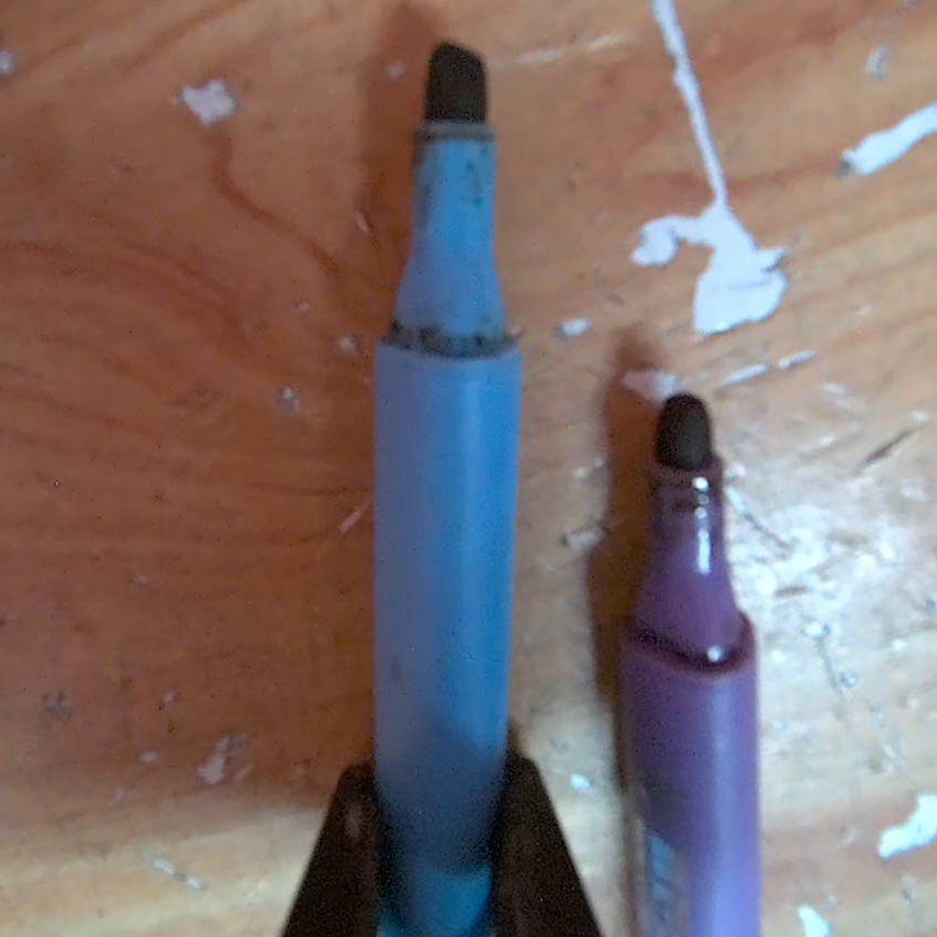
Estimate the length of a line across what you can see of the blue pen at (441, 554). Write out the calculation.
Actual size ≈ 1.4 cm
Edges: (376, 552), (513, 557)
Size in the image = √((513 - 376)² + (557 - 552)²) = 137 px
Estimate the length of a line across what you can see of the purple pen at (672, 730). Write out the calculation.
Actual size ≈ 1.4 cm
Edges: (625, 732), (755, 729)
Size in the image = √((755 - 625)² + (732 - 729)²) = 130 px
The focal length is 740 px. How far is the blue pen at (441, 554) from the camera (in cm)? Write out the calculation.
Depth = focal length · actual size / size in the image = 740 · 1.4 / 137 = 7.6 cm
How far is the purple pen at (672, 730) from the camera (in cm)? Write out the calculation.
Depth = focal length · actual size / size in the image = 740 · 1.4 / 130 = 8.0 cm
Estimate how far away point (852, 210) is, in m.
0.079
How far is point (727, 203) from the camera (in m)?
0.079
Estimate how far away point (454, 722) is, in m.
0.076
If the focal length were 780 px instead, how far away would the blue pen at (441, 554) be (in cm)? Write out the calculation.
Depth = focal length · actual size / size in the image = 780 · 1.4 / 137 = 8.0 cm
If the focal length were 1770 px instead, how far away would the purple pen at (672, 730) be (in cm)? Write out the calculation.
Depth = focal length · actual size / size in the image = 1770 · 1.4 / 130 = 19.1 cm
